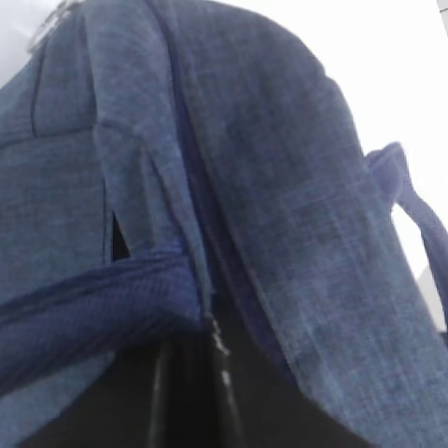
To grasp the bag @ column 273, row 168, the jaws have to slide right.
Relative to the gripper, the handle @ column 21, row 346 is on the left.
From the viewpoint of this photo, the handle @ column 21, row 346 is 9 cm away.
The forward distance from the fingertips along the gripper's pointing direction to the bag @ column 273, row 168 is 2 cm.
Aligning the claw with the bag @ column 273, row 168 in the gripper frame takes 2 cm right and 4 cm up.
